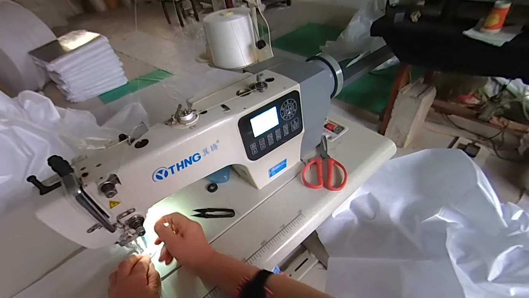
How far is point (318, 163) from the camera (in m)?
0.606
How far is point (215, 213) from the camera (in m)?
0.528
